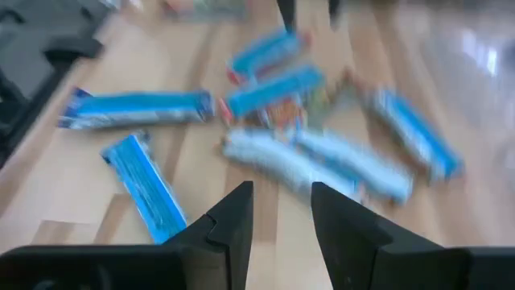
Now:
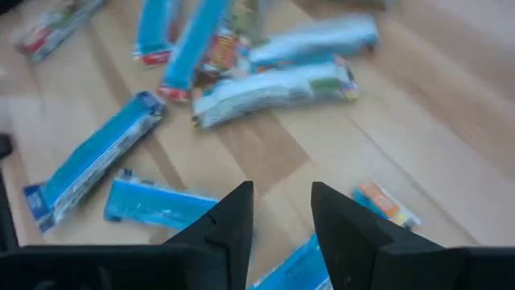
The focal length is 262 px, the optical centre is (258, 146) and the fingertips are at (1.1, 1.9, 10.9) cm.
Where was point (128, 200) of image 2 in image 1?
[126, 156]
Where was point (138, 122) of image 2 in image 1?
[185, 109]
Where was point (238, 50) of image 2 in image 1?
[295, 120]
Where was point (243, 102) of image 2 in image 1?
[264, 159]
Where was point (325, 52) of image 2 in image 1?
[354, 174]
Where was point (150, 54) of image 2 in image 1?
[235, 73]
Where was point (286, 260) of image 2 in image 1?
out of view
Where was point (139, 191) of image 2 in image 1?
[140, 157]
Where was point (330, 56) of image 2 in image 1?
[355, 179]
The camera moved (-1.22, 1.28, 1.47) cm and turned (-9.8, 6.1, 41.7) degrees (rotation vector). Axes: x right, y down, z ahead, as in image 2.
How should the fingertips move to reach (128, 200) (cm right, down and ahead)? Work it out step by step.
Same point in image 1: (126, 156)
Lens distortion: small
With the camera's turn undone = (126, 156) rotated by (9.8, -6.1, -41.7) degrees = (121, 213)
Shift in y = 213 - 200 = 13 px
Pixels from centre = 213 - 146 = 67 px
Depth = (focal length × move down - pixels from centre × move ahead) / shift = (262 × 1.28 - 67 × 1.47) / 13 = (335.36 - 98.49) / 13 = 236.87 / 13 = 18.2 cm
Right of the camera = (x - centre x) × depth / focal length = (128 - 258) × 18.2 / 262 = -9.0 cm
Down from the camera = (y - centre y) × depth / focal length = (200 - 146) × 18.2 / 262 = 3.8 cm
From the fingertips = (right, down, depth) - fingertips = (-9.0, 3.8, 18.2) - (1.1, 1.9, 10.9) = (-10.1, 1.9, 7.3) cm
Between the fingers? no
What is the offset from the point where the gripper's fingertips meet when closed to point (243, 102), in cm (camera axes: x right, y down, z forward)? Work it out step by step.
Same point in image 1: (264, 159)
Lens distortion: small
With the camera's turn undone = (264, 159) rotated by (9.8, -6.1, -41.7) degrees = (230, 120)
Shift in y = 120 - 102 = 18 px
Pixels from centre = 120 - 146 = -26 px
Depth = (focal length × move down - pixels from centre × move ahead) / shift = (262 × 1.28 - (-26) × 1.47) / 18 = (335.36 - (-38.22)) / 18 = 373.58 / 18 = 20.8 cm
Right of the camera = (x - centre x) × depth / focal length = (243 - 258) × 20.8 / 262 = -1.2 cm
Down from the camera = (y - centre y) × depth / focal length = (102 - 146) × 20.8 / 262 = -3.5 cm
From the fingertips = (right, down, depth) - fingertips = (-1.2, -3.5, 20.8) - (1.1, 1.9, 10.9) = (-2.3, -5.4, 9.9) cm
Between the fingers? no
